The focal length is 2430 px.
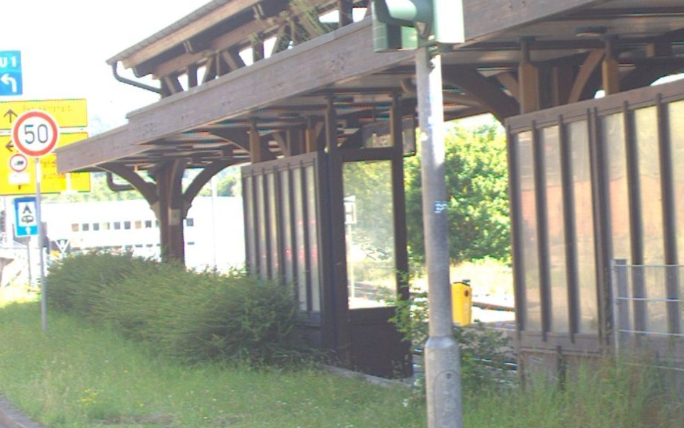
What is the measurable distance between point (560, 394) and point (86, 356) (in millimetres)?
10938

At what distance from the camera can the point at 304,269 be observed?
26.1 meters

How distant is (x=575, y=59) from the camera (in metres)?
21.2

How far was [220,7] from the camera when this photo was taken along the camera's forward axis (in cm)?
3296

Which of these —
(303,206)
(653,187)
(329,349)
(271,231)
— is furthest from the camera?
(271,231)

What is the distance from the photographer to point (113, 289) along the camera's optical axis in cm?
3227

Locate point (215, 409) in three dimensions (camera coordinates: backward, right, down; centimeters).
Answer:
(-1755, -91, 140)

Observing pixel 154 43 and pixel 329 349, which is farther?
pixel 154 43

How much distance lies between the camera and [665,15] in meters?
16.2

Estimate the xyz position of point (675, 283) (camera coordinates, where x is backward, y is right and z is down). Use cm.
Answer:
(-1440, 198, 41)

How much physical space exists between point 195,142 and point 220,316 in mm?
10670

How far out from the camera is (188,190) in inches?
1615

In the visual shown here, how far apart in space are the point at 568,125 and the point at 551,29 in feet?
2.41

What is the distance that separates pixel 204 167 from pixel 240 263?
12346mm

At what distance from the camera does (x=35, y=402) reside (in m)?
19.3

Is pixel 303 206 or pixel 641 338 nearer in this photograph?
pixel 641 338

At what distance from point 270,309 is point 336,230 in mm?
1848

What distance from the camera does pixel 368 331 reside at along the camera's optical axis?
24338 mm

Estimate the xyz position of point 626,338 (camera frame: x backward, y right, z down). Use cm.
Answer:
(-1522, 179, 78)

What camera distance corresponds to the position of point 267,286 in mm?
23330

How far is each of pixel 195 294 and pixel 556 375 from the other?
981 centimetres

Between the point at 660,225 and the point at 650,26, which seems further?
the point at 650,26

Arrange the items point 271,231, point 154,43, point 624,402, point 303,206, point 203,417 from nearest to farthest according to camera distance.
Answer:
point 624,402, point 203,417, point 303,206, point 271,231, point 154,43
